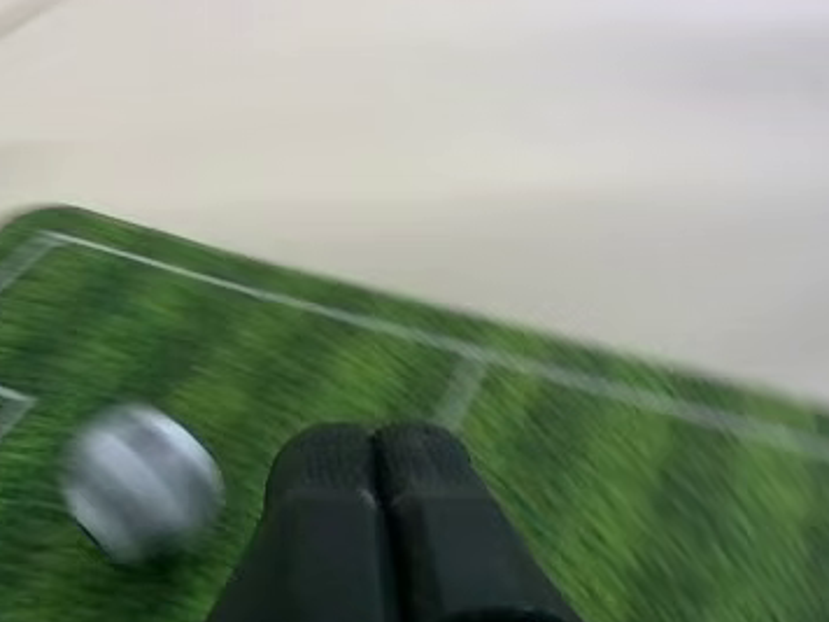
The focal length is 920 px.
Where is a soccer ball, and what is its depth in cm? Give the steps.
Position in the image: (143, 485)
Edge pixels: (87, 533), (191, 436)
Span in pixels = sqrt((191 - 87)^2 + (533 - 436)^2) = 142 px
Physical span: about 2.3 cm
Distance from the camera = focal length * physical span / span in pixels = 920 * 2.3 / 142 = 14.9 cm
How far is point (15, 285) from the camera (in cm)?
21.4
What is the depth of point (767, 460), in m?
0.163
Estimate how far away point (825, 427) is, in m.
0.168
